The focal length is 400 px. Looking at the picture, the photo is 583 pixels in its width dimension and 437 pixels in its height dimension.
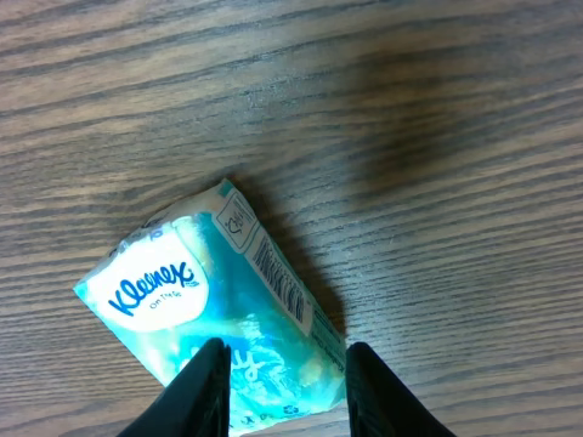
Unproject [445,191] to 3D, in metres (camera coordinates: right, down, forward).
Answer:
(0.044, -0.008, 0.113)

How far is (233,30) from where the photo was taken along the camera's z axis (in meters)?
0.100

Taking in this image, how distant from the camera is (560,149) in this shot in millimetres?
104

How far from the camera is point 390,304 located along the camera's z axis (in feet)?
0.436

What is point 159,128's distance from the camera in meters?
0.114

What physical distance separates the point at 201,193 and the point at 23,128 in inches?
2.30

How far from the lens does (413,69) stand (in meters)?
0.099

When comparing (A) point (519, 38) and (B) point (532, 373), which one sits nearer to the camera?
(A) point (519, 38)

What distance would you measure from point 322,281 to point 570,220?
0.076 meters

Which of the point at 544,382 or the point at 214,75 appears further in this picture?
the point at 544,382

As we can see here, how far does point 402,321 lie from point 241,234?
6.8cm

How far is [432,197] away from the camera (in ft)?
0.375

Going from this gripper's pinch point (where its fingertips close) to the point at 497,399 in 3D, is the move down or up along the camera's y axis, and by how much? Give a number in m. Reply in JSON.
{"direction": "down", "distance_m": 0.035}

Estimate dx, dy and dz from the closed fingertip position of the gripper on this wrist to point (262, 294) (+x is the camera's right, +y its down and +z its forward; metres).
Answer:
(-0.009, -0.014, 0.011)

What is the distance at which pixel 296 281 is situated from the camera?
0.411 ft

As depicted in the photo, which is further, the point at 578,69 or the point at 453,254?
the point at 453,254

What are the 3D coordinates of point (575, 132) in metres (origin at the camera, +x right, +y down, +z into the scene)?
(0.075, -0.023, 0.102)

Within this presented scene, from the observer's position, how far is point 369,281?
0.130 meters

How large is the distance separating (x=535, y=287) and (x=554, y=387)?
0.156 ft

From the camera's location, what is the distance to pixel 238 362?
4.36 inches

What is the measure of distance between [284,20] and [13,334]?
0.160 metres

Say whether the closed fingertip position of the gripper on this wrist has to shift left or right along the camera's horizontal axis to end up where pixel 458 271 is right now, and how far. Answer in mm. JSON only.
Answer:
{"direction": "right", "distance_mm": 52}

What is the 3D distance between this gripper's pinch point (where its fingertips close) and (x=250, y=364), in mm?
21

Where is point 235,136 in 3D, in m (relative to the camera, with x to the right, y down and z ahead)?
(-0.016, -0.023, 0.113)

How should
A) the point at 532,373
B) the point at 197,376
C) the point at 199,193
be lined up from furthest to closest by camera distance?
1. the point at 532,373
2. the point at 199,193
3. the point at 197,376

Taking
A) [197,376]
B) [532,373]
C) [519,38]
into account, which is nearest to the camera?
[197,376]

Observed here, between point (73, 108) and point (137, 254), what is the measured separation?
4.8 cm
